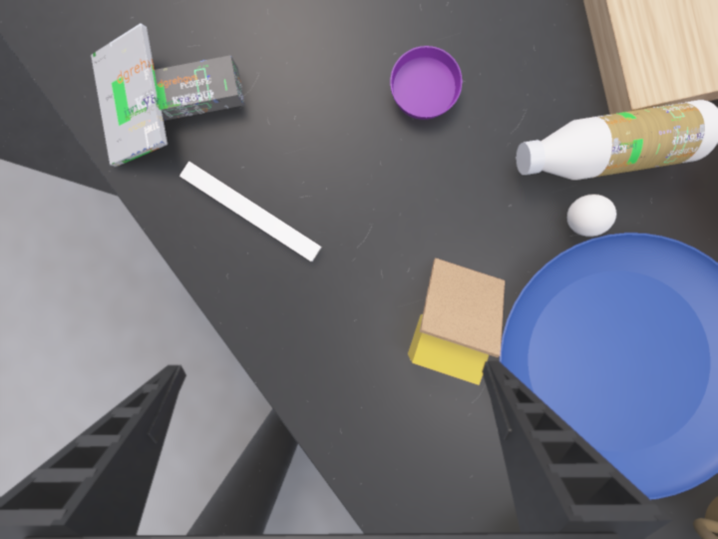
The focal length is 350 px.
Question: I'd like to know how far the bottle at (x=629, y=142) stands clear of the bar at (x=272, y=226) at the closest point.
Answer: about 212 mm

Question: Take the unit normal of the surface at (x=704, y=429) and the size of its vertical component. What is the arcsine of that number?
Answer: about 69 degrees

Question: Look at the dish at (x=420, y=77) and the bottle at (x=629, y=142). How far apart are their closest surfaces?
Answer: about 76 mm

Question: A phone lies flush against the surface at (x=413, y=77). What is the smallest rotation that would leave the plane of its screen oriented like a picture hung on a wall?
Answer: about 90 degrees

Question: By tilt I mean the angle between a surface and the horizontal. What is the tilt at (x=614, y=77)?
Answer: about 90 degrees

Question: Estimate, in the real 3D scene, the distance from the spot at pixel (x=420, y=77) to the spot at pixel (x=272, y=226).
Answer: about 216 mm

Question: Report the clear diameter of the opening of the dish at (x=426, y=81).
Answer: about 69 mm

